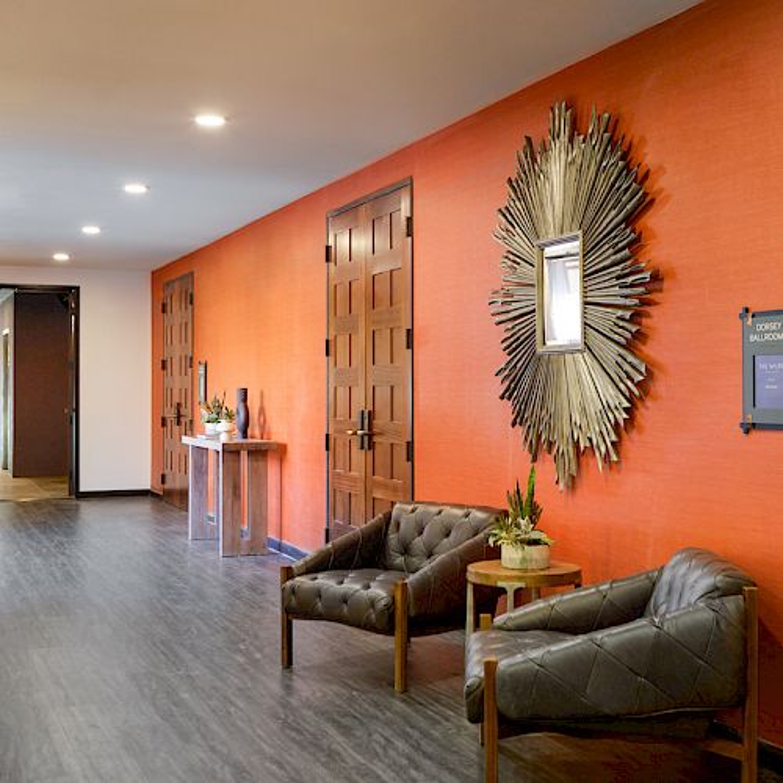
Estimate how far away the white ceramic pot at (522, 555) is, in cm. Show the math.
Edges: (500, 557), (550, 557)
Actual span ≈ 20.9 cm
Span in pixels = 550 - 500 = 50 px
Focal length ≈ 1070 px
Distance = focal length · actual span / span in pixels = 1070 · 20.9 / 50 = 447.3 cm
